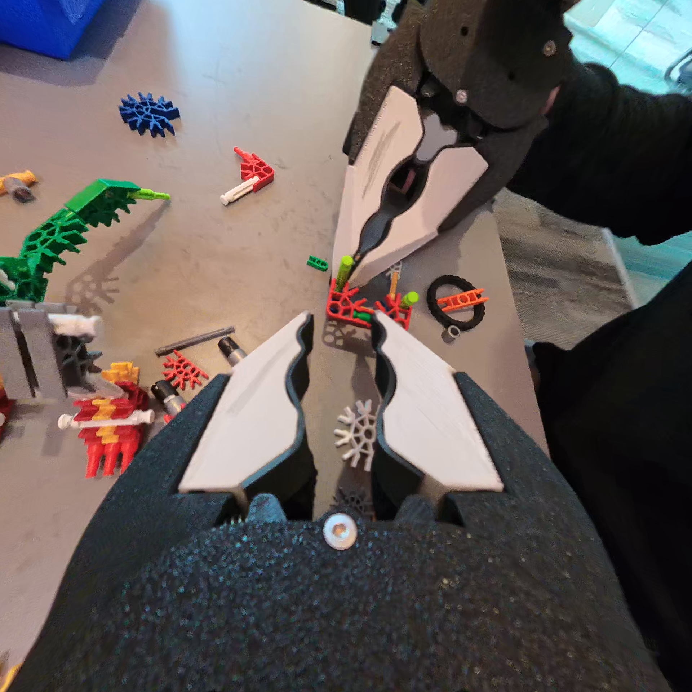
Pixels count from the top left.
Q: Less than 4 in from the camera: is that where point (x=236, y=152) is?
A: no
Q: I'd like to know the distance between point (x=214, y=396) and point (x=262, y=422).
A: 0.8 in
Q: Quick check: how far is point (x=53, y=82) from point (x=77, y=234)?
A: 6.8 in
